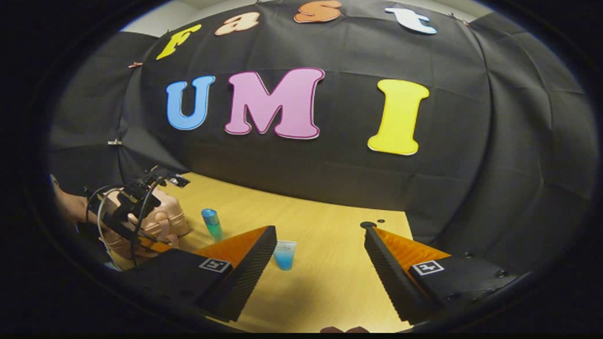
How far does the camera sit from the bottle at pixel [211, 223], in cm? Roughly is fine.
35 centimeters
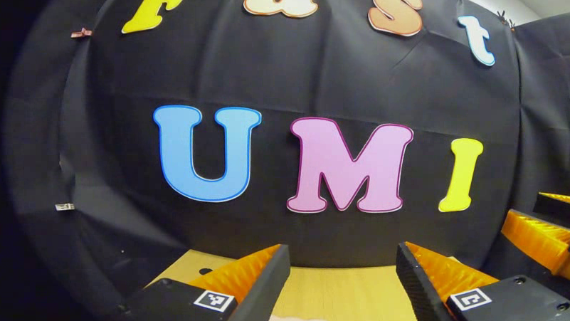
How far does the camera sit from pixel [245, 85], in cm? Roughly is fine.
61 centimeters
